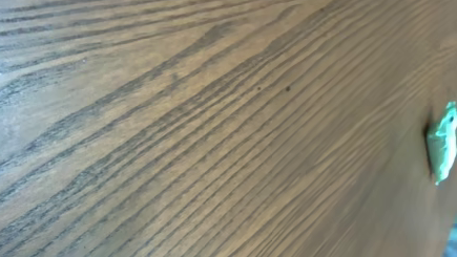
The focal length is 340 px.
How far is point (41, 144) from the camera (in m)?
0.125
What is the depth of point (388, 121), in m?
0.412
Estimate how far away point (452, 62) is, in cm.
69.5
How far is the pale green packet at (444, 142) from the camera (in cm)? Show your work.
True size ≈ 4.6 cm
Edges: (426, 141), (455, 143)
Size in the image = √((455 − 426)² + (143 − 141)²) = 29 px
Distance from the camera = focal length × true size / size in the image = 340 × 4.6 / 29 = 53.9 cm
